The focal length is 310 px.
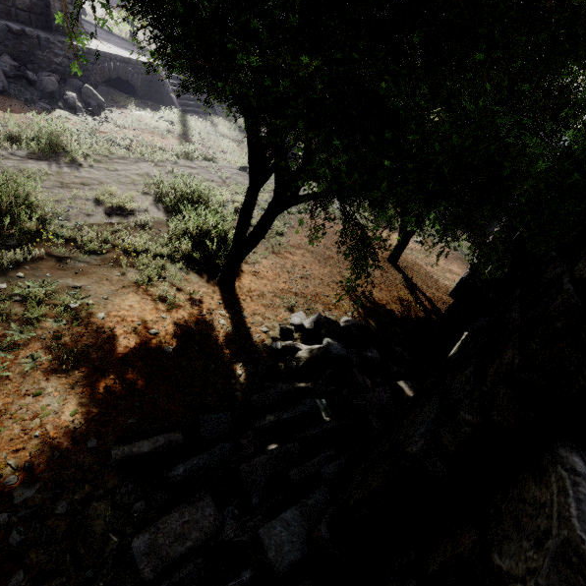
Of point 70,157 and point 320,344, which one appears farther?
point 70,157

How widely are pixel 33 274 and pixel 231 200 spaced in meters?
6.19

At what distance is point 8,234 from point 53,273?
1.12 metres

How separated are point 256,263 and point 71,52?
38.7ft

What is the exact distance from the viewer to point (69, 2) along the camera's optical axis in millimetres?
12592

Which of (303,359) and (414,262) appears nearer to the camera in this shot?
(303,359)

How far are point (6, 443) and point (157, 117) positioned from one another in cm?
1374

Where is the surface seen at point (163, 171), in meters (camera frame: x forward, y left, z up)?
(9.81, 3.98, 3.74)

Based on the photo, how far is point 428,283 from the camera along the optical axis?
1092cm

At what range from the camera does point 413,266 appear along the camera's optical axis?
38.5 feet

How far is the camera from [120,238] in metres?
6.17

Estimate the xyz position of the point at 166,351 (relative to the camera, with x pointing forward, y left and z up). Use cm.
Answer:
(449, 181, -85)

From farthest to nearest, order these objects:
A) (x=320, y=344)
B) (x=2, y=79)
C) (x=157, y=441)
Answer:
1. (x=2, y=79)
2. (x=320, y=344)
3. (x=157, y=441)

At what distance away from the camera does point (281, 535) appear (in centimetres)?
269

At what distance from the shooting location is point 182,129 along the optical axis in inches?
538

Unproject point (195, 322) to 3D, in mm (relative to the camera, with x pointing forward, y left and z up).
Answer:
(5152, 1599, -499)

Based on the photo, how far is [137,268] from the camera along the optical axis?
5748mm

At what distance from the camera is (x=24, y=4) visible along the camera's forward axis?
38.1 ft

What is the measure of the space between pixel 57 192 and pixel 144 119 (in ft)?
25.5

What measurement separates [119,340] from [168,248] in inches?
112

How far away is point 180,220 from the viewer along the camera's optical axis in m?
7.37

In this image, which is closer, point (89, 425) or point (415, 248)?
point (89, 425)

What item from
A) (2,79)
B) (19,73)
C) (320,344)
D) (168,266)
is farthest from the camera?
(19,73)
